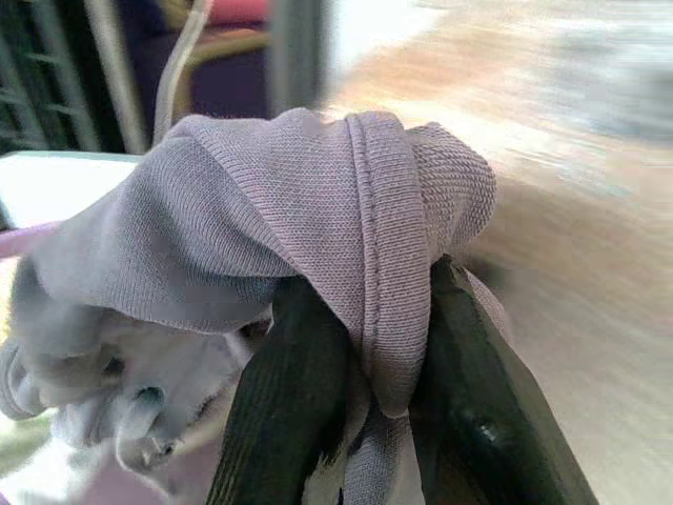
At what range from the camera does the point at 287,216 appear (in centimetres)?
6.7

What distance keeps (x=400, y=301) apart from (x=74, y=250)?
7.5cm

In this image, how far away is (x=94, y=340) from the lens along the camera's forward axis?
126 millimetres

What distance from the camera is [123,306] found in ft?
0.290

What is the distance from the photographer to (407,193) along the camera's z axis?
65 millimetres

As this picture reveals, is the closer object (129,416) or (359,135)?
(359,135)

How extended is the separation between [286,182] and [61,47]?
3.987 feet

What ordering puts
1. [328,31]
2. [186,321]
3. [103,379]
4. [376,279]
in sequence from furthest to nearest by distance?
1. [328,31]
2. [103,379]
3. [186,321]
4. [376,279]

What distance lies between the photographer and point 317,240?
0.216 ft

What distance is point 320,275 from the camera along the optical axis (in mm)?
66

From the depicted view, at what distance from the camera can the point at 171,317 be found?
9.0 centimetres

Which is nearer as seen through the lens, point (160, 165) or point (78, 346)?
point (160, 165)

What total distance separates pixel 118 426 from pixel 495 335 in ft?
0.532

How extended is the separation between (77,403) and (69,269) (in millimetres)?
88

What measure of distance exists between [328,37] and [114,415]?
692 mm

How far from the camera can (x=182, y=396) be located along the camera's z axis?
0.166 metres

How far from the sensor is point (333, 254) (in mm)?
65

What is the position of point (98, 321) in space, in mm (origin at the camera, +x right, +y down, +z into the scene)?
(-66, 20, 118)

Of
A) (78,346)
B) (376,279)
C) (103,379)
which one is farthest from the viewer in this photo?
(103,379)

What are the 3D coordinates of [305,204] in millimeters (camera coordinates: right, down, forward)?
(-5, -7, 67)

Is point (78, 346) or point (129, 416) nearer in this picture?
point (78, 346)

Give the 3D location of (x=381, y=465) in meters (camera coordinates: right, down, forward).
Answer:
(0.009, 0.044, 0.085)

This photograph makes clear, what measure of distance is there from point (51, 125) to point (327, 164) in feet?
4.294
